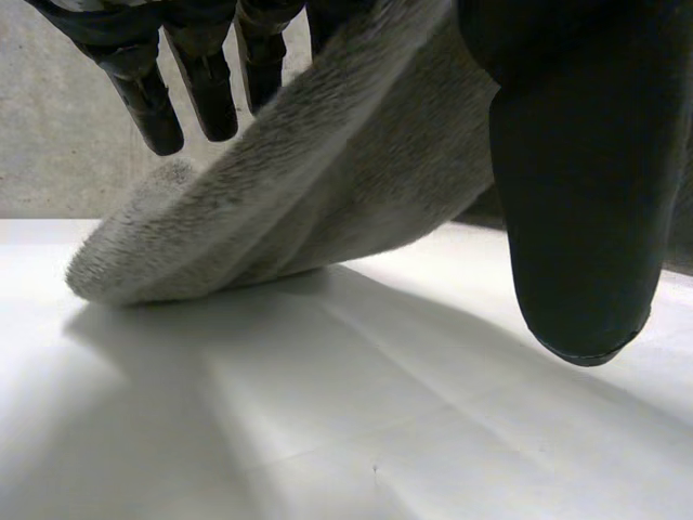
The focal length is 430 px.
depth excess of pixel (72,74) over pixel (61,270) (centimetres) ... 17.7
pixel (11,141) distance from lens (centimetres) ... 51.2
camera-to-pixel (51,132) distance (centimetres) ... 53.0
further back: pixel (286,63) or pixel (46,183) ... pixel (286,63)
